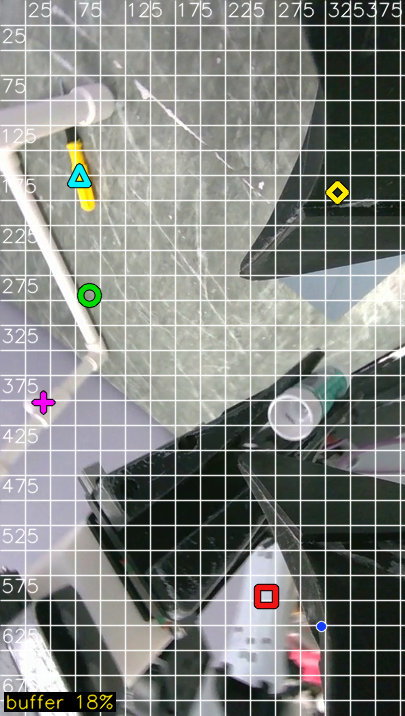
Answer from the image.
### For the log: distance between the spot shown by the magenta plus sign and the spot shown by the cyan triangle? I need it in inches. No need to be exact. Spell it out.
Fourteen inches

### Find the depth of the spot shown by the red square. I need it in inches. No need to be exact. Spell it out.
Seventeen inches

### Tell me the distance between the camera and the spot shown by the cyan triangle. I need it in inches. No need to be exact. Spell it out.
Nineteen inches

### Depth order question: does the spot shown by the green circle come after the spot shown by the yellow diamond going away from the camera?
Yes

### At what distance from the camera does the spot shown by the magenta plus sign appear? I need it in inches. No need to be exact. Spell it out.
Twenty-three inches

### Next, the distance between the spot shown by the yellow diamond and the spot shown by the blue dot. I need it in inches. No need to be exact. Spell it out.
Three inches

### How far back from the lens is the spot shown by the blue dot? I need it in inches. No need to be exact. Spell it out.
Three inches

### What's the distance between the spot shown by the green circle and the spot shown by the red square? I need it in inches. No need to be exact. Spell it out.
Twenty inches

